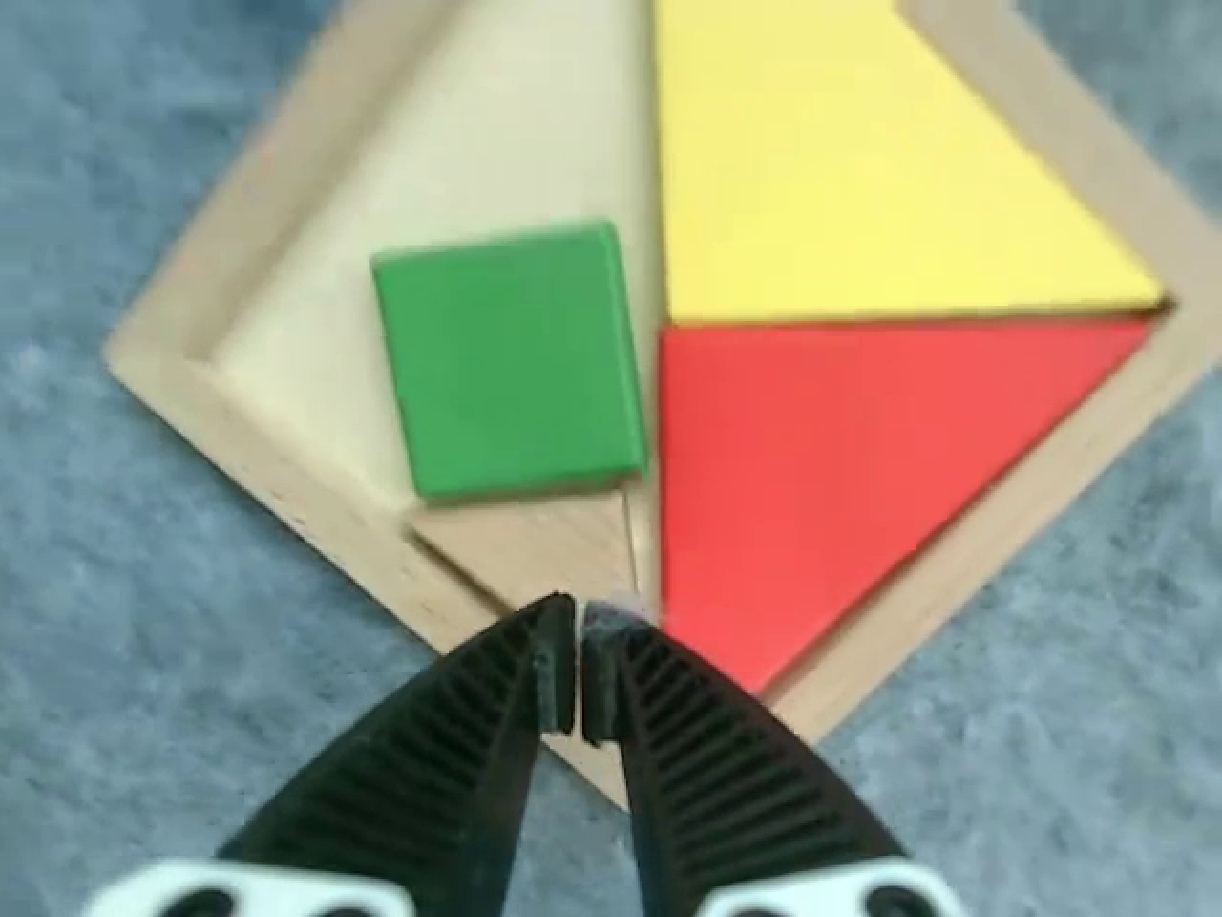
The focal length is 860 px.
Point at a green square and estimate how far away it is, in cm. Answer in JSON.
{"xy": [508, 360], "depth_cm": 12.3}
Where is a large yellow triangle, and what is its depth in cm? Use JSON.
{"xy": [858, 155], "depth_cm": 11.6}
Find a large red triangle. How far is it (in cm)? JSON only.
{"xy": [858, 459], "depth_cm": 12.5}
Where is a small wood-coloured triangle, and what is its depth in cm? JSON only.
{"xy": [535, 545], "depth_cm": 13.7}
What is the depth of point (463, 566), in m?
0.139
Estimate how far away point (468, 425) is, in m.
0.126
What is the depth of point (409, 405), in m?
0.126
